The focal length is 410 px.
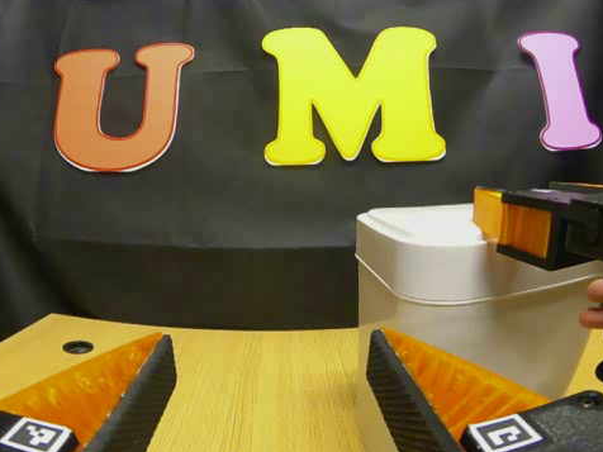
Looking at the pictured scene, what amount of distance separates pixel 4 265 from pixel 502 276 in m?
0.866

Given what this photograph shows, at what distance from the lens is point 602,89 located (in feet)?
2.159

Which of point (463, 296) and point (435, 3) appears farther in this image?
point (435, 3)

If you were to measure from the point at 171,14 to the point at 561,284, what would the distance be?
77.8 cm

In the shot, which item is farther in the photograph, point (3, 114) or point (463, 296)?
point (3, 114)

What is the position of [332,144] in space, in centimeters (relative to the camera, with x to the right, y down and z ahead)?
(5.6, -16.2, 70.2)

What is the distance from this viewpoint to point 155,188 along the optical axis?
68.2 cm

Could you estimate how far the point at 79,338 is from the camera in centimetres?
56.5

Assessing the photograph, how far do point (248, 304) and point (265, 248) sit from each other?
12.3cm

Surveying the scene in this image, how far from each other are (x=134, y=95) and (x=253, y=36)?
0.846 ft

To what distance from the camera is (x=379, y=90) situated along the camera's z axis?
2.286 ft

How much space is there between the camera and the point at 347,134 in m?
0.707

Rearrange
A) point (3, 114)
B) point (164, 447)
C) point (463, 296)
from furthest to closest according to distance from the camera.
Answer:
point (3, 114)
point (164, 447)
point (463, 296)

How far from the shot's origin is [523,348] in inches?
10.02

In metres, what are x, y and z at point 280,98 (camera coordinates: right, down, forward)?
(-0.036, -0.257, 0.684)

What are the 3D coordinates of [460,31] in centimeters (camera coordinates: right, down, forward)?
(33.3, -43.5, 68.7)

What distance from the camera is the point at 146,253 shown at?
2.269 feet

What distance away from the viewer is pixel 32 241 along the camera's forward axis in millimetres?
675

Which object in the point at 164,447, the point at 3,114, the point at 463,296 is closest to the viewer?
the point at 463,296

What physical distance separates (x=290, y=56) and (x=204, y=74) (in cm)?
16.3

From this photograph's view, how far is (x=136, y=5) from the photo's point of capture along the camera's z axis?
0.632 m

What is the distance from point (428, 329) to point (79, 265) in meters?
0.669

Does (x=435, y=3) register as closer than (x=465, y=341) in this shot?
No
